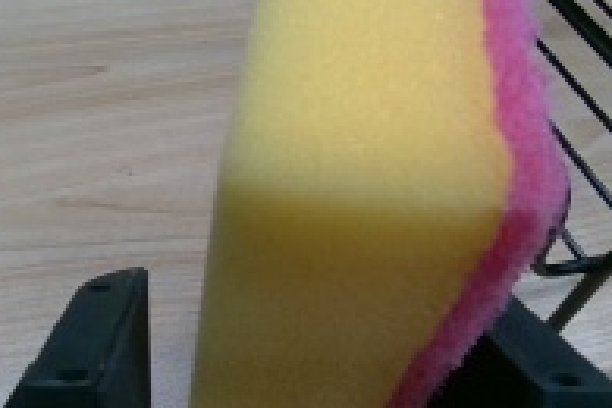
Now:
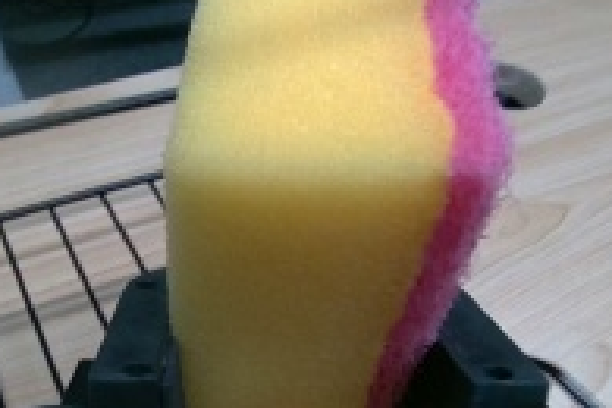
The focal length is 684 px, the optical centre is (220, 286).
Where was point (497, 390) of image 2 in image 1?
on the gripper
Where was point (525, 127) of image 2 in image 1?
out of view
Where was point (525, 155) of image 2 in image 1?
out of view
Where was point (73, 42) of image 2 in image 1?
out of view
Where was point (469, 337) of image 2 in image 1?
on the gripper
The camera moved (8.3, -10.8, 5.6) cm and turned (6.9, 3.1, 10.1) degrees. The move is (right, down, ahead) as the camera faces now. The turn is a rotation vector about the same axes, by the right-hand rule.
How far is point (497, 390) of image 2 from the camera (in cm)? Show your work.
Same point in image 1: it moves with the camera, so can't triangulate
Depth by eye: about 7.4 cm
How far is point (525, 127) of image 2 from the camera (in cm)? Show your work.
Same point in image 1: out of view, so can't triangulate
Depth by eye: about 32.6 cm
